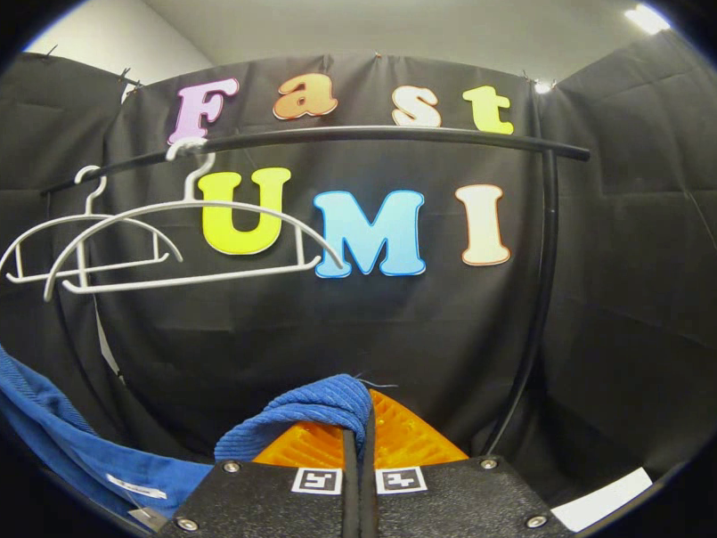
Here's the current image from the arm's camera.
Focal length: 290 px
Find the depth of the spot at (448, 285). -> 95.1 cm
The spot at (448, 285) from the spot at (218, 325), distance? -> 80.1 cm
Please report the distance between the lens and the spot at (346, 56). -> 87.5 cm
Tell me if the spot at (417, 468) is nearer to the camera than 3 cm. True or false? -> False
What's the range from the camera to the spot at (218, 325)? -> 86.1 cm
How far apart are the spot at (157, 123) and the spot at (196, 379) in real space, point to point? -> 117.8 cm
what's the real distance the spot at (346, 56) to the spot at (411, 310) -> 119.4 cm
